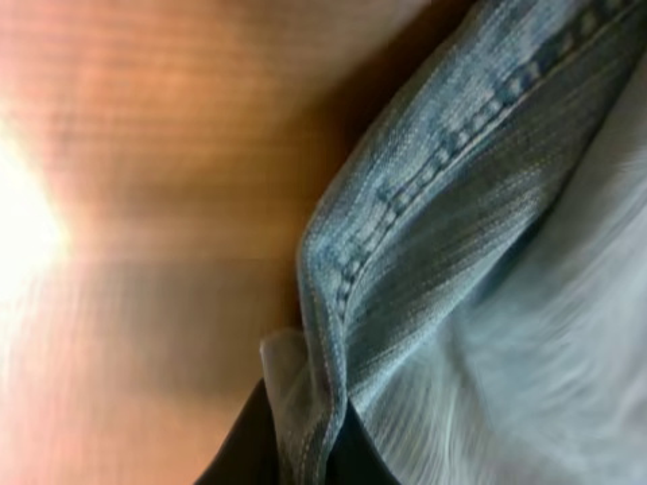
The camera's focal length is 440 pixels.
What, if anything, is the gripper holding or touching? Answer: The stitched edge of blue-grey fabric
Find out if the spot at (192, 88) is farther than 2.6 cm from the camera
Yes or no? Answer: Yes
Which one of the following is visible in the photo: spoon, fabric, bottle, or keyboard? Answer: Fabric
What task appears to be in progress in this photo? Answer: Handling or folding a garment
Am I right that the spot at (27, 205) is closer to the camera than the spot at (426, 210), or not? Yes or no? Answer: Yes
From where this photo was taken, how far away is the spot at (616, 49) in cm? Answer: 8.4 cm
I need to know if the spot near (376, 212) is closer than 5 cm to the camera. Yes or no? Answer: No
